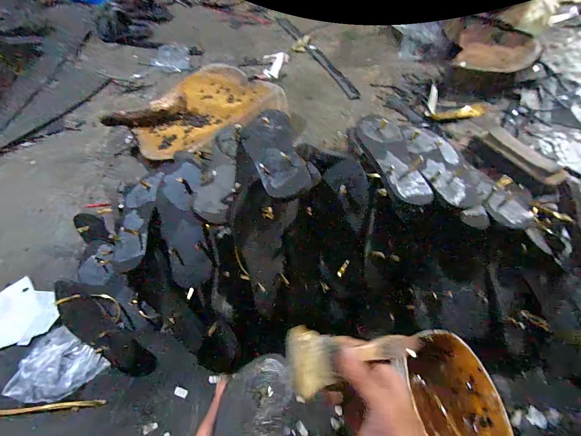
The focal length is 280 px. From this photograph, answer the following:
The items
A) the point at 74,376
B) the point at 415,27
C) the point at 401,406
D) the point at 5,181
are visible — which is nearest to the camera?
the point at 401,406

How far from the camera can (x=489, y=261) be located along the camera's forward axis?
1.684ft

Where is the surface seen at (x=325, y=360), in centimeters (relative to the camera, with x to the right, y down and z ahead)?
(3.4, 14.0, 27.3)

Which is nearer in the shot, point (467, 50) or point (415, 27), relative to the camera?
point (467, 50)

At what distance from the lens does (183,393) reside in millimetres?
523

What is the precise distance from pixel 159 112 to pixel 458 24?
1112 millimetres

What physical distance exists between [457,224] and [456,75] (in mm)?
806

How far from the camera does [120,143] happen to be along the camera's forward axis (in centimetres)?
103.2

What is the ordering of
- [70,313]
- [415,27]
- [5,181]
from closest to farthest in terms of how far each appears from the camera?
[70,313] < [5,181] < [415,27]

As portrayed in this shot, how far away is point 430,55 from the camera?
1083 mm

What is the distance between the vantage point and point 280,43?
4.032ft

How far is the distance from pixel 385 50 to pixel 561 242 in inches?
38.25

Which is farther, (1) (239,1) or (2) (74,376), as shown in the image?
(1) (239,1)

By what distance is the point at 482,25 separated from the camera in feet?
3.24

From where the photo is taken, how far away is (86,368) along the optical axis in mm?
541

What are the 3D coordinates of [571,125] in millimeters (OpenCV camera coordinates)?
(877, -290, 871)

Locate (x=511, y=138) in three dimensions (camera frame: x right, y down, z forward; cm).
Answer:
(67.8, -24.4, 85.5)

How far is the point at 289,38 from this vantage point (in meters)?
1.23

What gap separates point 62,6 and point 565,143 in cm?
214.8

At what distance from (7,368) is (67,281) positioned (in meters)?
0.20

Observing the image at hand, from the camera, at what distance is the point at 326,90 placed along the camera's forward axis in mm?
1043

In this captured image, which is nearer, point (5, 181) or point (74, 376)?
point (74, 376)

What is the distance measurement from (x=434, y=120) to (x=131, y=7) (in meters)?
1.43
